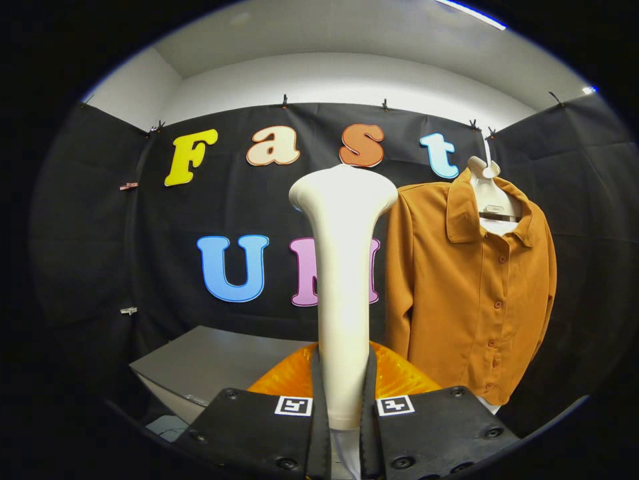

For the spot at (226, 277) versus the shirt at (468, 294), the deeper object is the spot at (226, 277).
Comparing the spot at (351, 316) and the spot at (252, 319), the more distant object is the spot at (252, 319).
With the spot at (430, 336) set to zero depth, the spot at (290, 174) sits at 601 millimeters.
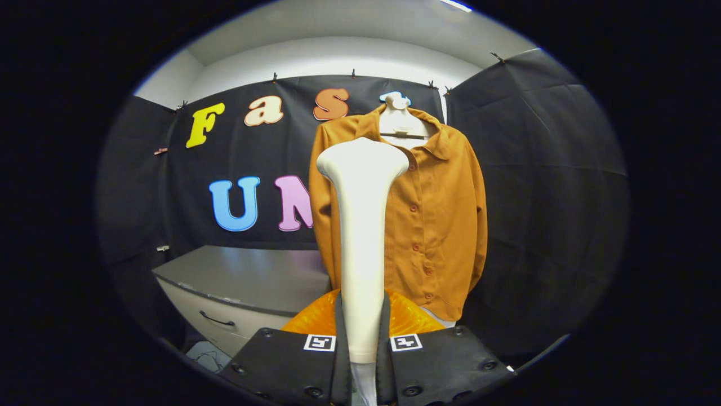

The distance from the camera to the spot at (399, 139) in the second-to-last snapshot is 923 millimeters.
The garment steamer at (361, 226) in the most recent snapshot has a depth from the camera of 120 millimeters.
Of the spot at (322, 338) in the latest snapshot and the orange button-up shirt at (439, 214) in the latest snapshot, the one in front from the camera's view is the spot at (322, 338) in the latest snapshot.
